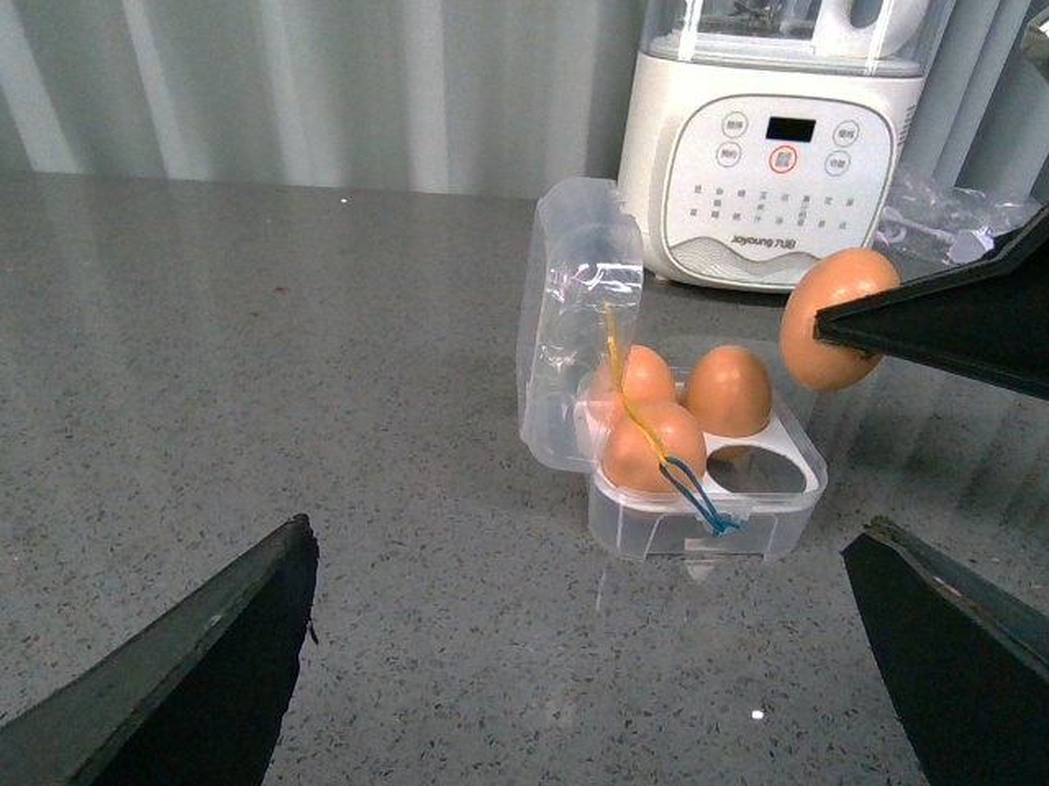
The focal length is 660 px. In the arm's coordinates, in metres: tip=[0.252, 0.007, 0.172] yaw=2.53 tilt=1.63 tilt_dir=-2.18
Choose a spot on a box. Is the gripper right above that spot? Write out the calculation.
Box: at (705, 531)
Going straight down, the gripper lands: below the picture
Gap right in the picture ≈ 0.069 m
Gap up in the picture ≈ 0.137 m
Picture right, in the arm's axes = (cos(yaw), sin(yaw)) = (cos(2.53), sin(2.53)) = (-0.819, 0.574)
Picture up, in the arm's axes = (-sin(yaw), cos(yaw)) = (-0.574, -0.819)
Move = gap right × picture right + gap up × picture up = 0.069 × (-0.819, 0.574) + 0.137 × (-0.574, -0.819) = (-0.135, -0.073) m
New position = tip + move = (0.252, 0.007) + (-0.135, -0.073) = (0.117, -0.066) m
Distance to move = √((-0.135)² + (-0.073)²) = 0.153 m
Lined up (within 0.02 m)? 0.153 ≥ 0.02, so no
